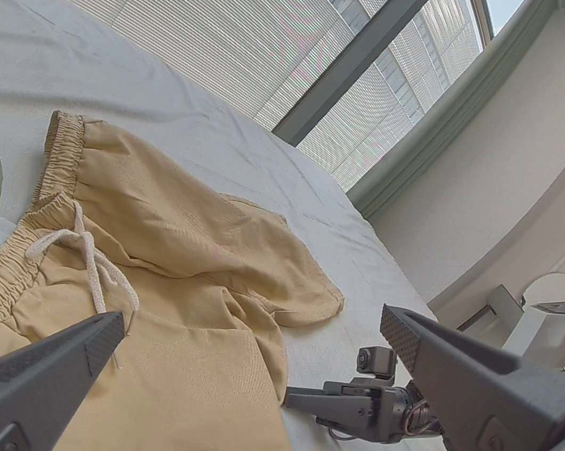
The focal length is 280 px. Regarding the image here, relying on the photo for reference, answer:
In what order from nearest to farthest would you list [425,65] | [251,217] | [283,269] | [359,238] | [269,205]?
[251,217]
[283,269]
[269,205]
[359,238]
[425,65]

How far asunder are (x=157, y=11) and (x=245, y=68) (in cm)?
48.0

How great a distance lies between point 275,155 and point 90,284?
34.21 inches

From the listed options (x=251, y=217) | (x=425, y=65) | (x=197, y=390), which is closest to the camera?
(x=197, y=390)

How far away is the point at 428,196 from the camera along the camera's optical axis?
6.492 feet

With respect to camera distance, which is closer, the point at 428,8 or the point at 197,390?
the point at 197,390

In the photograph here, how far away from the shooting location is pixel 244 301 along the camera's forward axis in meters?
0.312

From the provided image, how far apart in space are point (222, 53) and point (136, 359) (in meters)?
1.230

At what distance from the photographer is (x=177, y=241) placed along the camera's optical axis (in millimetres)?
248

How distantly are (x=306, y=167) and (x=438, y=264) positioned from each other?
4.221 feet

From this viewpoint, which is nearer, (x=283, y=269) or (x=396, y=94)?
(x=283, y=269)

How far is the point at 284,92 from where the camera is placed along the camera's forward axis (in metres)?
1.346

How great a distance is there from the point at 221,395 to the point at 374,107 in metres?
1.742

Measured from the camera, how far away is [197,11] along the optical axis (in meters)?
0.868

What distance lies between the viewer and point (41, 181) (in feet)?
0.606

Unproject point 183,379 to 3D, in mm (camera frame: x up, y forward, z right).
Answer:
(-127, 203, -75)

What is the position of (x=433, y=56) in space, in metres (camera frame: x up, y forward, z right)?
(1.051, 1.488, 1.030)

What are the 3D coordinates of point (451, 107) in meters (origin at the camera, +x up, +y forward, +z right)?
(0.759, 1.642, 1.189)

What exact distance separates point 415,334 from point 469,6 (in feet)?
7.446

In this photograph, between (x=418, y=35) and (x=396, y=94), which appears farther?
(x=396, y=94)

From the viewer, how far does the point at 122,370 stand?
173 mm

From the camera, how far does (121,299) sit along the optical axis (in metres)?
0.200

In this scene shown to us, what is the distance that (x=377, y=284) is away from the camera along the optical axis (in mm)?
792
